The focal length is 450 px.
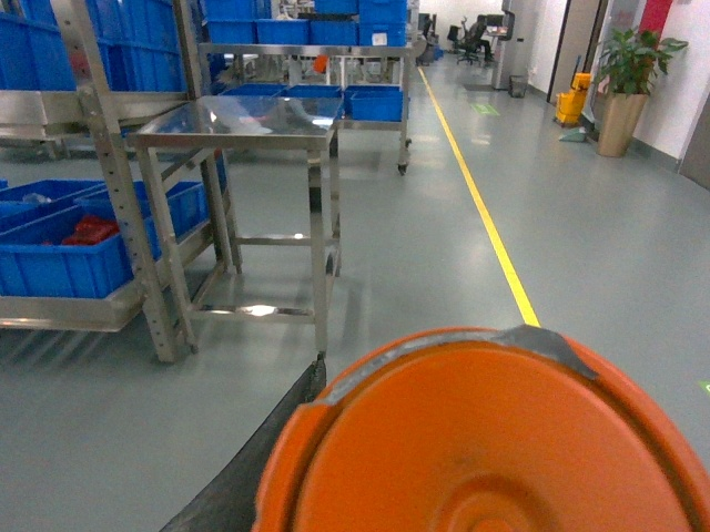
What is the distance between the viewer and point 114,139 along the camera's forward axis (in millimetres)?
1147

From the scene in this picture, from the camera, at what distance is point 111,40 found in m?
1.333

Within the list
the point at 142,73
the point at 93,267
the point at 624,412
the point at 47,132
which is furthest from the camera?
the point at 142,73

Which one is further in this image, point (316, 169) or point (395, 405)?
point (316, 169)

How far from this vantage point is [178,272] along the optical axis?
4.729 feet

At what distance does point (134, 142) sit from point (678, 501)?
4.495 ft

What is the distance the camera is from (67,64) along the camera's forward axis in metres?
1.163

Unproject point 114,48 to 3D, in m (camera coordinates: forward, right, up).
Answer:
(1.358, -0.762, 0.699)

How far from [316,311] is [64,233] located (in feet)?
3.040

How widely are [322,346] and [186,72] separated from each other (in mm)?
1122

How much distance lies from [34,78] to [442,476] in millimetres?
1362

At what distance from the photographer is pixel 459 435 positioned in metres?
0.085

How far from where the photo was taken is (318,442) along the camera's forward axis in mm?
86

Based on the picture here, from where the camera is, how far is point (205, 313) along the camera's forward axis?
1511 millimetres

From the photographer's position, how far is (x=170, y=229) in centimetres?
135.5

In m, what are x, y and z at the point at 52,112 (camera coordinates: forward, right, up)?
(1.003, -0.703, 0.370)

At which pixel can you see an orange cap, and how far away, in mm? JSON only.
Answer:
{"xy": [488, 444], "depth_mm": 84}

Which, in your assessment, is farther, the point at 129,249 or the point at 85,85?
the point at 129,249
